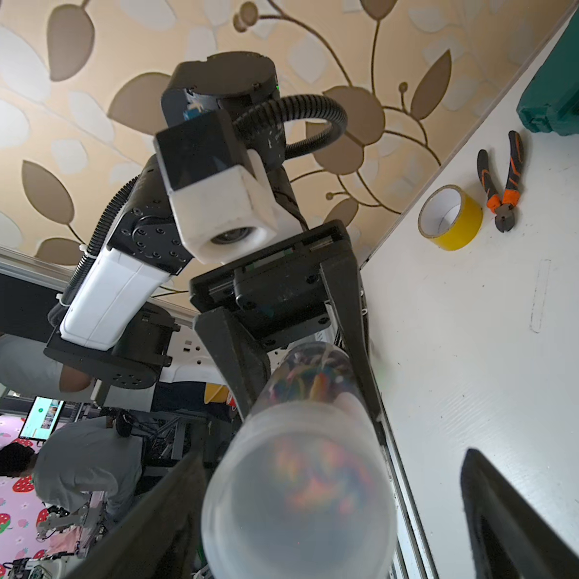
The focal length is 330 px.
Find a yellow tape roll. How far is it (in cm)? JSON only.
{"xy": [460, 208], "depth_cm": 52.9}
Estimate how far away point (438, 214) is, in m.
0.558
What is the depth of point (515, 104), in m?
0.527
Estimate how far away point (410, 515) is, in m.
0.448
